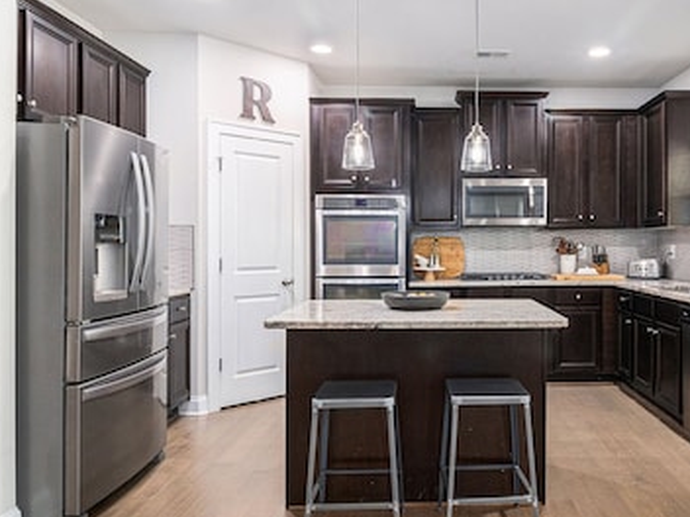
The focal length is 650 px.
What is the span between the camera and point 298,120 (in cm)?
565

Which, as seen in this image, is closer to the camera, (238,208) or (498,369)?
(498,369)

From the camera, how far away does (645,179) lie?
5.56 m

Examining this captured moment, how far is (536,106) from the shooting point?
18.9 feet

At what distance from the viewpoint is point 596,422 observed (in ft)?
14.3

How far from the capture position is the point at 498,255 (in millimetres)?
6201

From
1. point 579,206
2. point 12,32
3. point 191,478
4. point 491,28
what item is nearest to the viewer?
point 12,32

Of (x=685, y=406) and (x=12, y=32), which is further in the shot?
(x=685, y=406)

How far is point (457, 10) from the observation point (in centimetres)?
420

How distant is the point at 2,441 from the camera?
2949 mm

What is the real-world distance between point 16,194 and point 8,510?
4.33 ft

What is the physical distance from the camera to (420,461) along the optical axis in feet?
10.2

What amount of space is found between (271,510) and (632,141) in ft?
14.9

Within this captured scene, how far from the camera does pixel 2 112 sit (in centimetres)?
295

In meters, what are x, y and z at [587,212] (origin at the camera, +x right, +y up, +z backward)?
(2.25, 0.43, -5.79)

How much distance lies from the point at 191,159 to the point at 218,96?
1.73 feet

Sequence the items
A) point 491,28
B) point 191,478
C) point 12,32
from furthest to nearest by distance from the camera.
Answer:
point 491,28 → point 191,478 → point 12,32

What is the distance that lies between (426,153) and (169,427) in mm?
3109

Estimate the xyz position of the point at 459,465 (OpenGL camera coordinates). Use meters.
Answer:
(0.55, -0.99, -3.06)

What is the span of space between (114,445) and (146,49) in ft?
9.99

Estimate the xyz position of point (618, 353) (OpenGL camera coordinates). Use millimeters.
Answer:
(2374, -830, -5369)

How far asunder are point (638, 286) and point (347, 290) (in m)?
2.38
